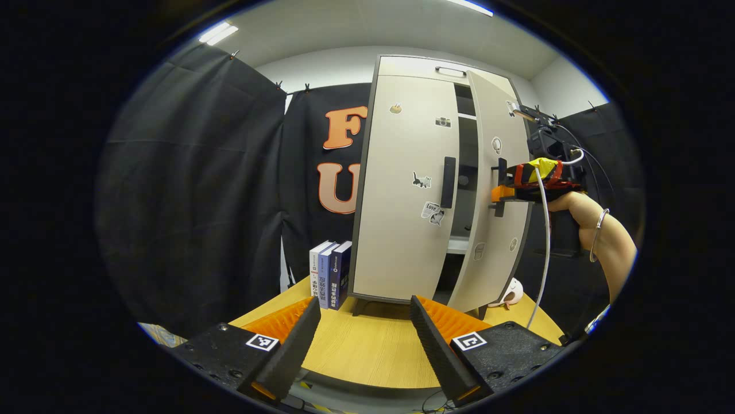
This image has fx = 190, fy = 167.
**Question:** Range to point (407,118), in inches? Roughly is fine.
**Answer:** The camera sees point (407,118) at a depth of 18 in.

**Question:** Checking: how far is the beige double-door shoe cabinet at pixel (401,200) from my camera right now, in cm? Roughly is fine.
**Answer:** The range from the camera to the beige double-door shoe cabinet at pixel (401,200) is 48 cm.

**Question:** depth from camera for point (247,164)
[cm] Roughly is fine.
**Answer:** From where the picture was taken, point (247,164) is about 75 cm away.

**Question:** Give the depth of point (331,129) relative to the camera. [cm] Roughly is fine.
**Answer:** The distance from the camera to point (331,129) is 96 cm.

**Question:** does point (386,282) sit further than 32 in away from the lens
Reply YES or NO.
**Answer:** NO

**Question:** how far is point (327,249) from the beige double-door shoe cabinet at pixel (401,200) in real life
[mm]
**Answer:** In the real scene, the beige double-door shoe cabinet at pixel (401,200) and point (327,249) are separated by 326 mm, point to point.

